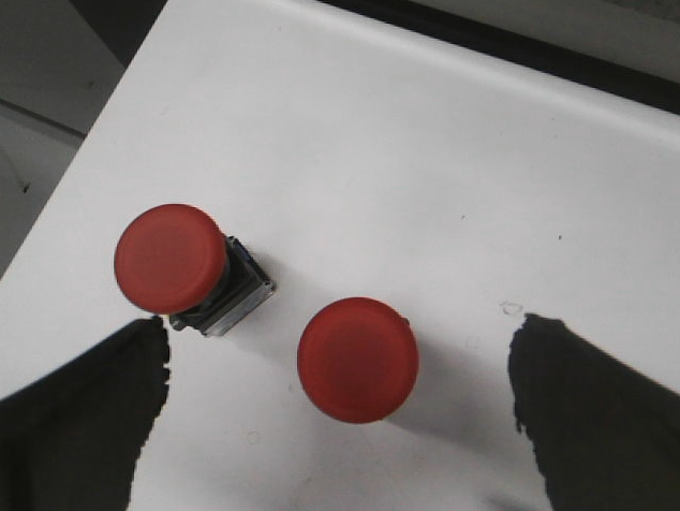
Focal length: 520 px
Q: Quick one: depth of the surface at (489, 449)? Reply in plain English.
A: The surface at (489, 449) sits about 227 mm away.
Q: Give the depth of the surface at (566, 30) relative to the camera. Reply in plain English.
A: Somewhere near 242 mm.
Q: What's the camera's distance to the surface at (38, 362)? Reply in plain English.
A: That's 253 mm.
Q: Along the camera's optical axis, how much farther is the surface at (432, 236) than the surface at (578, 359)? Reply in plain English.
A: Depth difference is 162 mm.
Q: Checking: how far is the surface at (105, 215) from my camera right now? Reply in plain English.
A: 269 mm or so.
